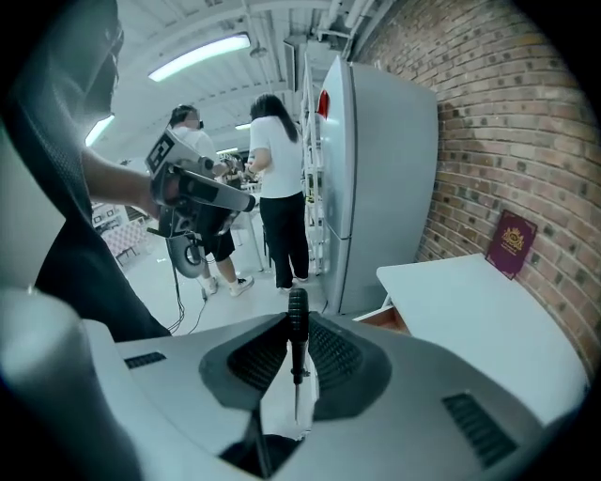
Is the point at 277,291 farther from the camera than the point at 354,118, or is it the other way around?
point at 277,291
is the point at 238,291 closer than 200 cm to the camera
Yes
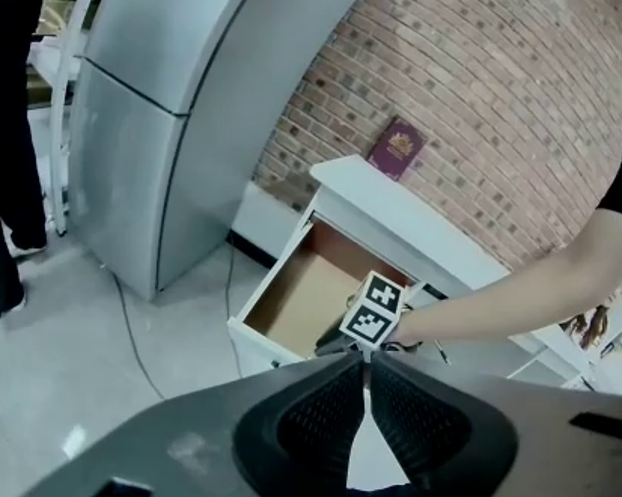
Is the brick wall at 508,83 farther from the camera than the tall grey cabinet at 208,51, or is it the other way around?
brick wall
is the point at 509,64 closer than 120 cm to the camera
Yes
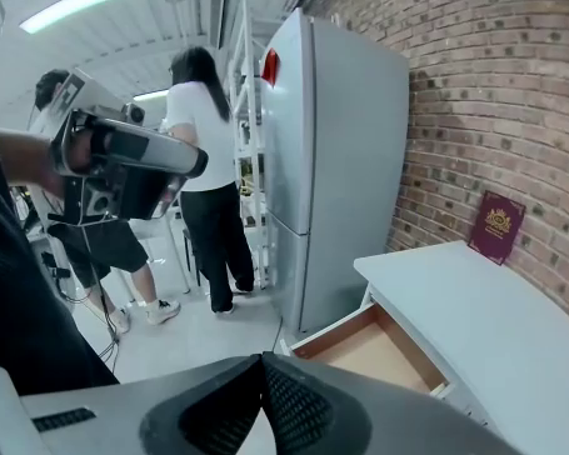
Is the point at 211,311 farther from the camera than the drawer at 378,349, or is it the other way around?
point at 211,311
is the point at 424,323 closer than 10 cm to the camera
No
